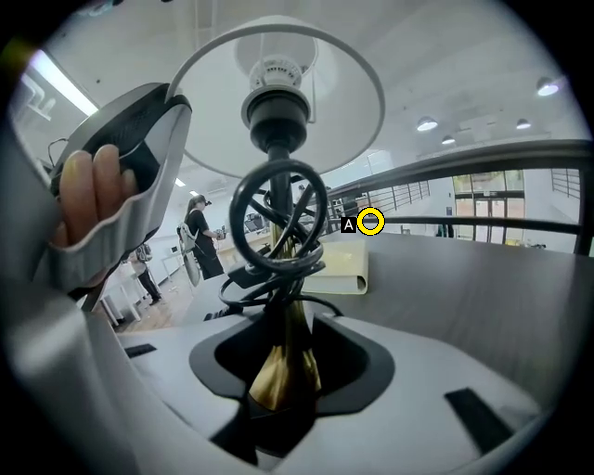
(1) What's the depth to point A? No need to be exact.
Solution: 75 cm.
